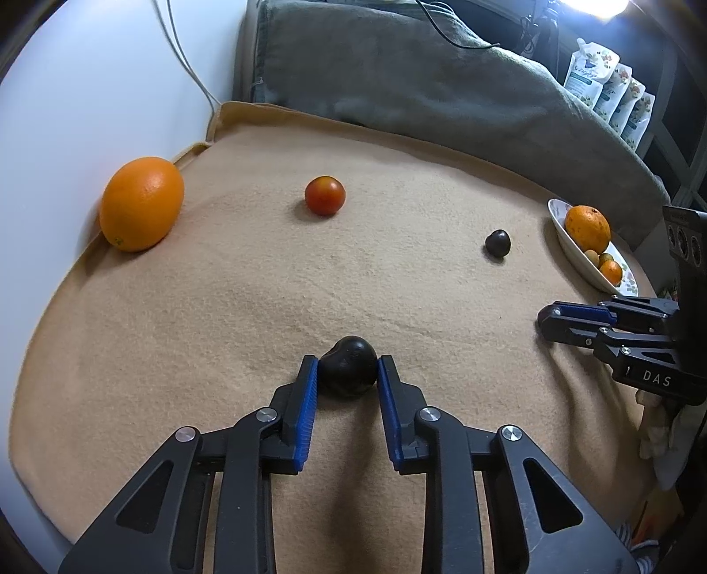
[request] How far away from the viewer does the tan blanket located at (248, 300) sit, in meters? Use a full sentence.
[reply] The camera is separated from the tan blanket located at (248, 300) by 0.142m.
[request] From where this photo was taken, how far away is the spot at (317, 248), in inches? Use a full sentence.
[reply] Looking through the camera, the spot at (317, 248) is about 7.0in away.
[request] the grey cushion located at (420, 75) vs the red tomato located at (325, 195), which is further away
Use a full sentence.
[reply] Between the red tomato located at (325, 195) and the grey cushion located at (420, 75), the one that lies farther from the camera is the grey cushion.
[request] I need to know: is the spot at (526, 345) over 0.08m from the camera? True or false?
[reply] true
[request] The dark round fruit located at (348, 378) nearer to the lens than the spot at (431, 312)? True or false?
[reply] true
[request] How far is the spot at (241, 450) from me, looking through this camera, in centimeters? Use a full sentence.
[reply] Looking through the camera, the spot at (241, 450) is about 6.1cm away.
